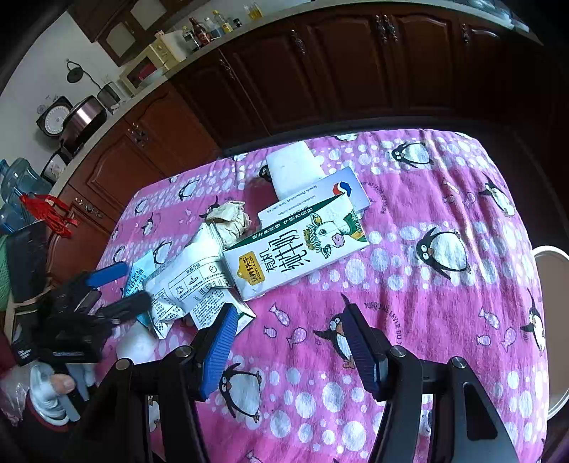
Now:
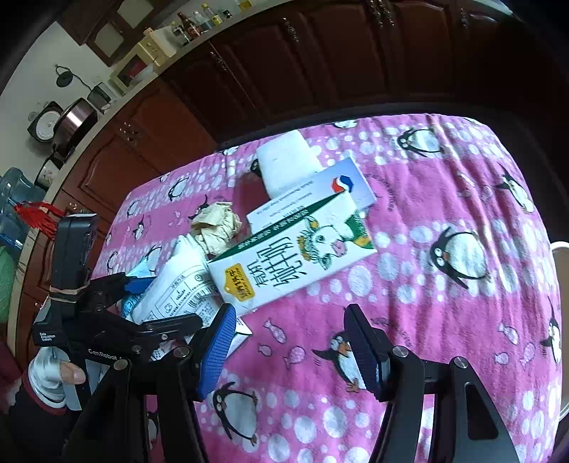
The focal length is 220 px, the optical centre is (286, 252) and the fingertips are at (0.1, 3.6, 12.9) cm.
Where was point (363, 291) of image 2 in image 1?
[358, 280]
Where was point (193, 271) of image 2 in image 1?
[208, 261]
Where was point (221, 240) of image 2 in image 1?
[233, 235]
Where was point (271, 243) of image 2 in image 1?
[281, 235]
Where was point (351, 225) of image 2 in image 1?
[349, 221]
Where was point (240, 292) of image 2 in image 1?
[251, 277]
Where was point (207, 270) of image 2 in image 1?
[222, 258]
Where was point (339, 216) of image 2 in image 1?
[338, 214]
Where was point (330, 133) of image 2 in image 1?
[332, 144]
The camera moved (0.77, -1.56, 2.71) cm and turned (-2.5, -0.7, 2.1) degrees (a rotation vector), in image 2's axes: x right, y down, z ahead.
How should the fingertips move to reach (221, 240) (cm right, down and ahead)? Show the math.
Same point in image 1: (233, 235)
Lens distortion: small
Without the rotation = (233, 235) rotated by (2.5, 0.7, -2.1) degrees = (235, 227)
Disparity in x = 235 − 221 = 14 px
Pixels from centre = 235 − 286 = -51 px
Depth = (focal length × move right − pixels from centre × move ahead) / disparity = (220 × 0.77 − (-51) × 2.71) / 14 = (169.4 − (-138.21)) / 14 = 307.61 / 14 = 22.0 cm
Right of the camera ≈ -6.6 cm
Down from the camera ≈ -1.3 cm
From the fingertips = (right, down, depth) − fingertips = (-6.6, -1.3, 22.0) − (0.1, 3.6, 12.9) = (-6.7, -4.9, 9.1) cm
Is that point where the fingertips would close? no
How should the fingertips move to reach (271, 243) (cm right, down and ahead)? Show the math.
Same point in image 1: (281, 235)
Lens distortion: small
Without the rotation = (281, 235) rotated by (2.5, 0.7, -2.1) degrees = (283, 225)
Disparity in y = 225 − 243 = -18 px
Pixels from centre = 225 − 252 = -27 px
Depth = (focal length × move down − pixels from centre × move ahead) / disparity = (220 × (-1.56) − (-27) × 2.71) / (-18) = (-343.2 − (-73.17)) / (-18) = -270.03 / (-18) = 15.0 cm
Right of the camera = (x − centre x) × depth / focal length = (271 − 286) × 15.0 / 220 = -1.0 cm
Down from the camera = (y − centre y) × depth / focal length = (243 − 252) × 15.0 / 220 = -0.6 cm
From the fingertips = (right, down, depth) − fingertips = (-1.0, -0.6, 15.0) − (0.1, 3.6, 12.9) = (-1.1, -4.2, 2.1) cm
Is that point where the fingertips would close? no
